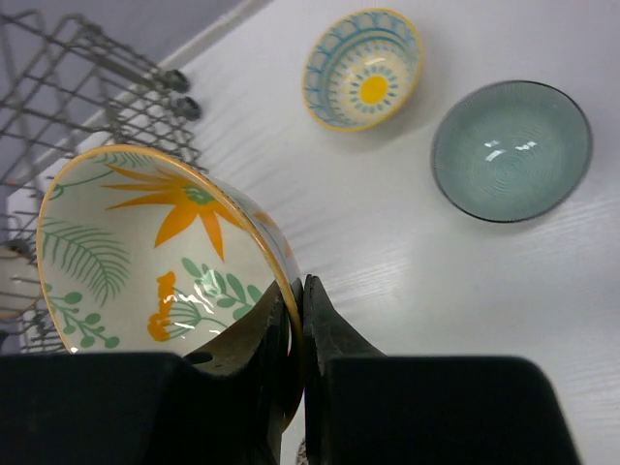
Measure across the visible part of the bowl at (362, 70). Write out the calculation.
True size ≈ 12.1 cm
Edges: (314, 118), (410, 22)
Size in the image = √((410 − 314)² + (118 − 22)²) = 136 px
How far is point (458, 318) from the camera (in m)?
0.35
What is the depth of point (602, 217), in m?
0.30
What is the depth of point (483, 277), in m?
0.34
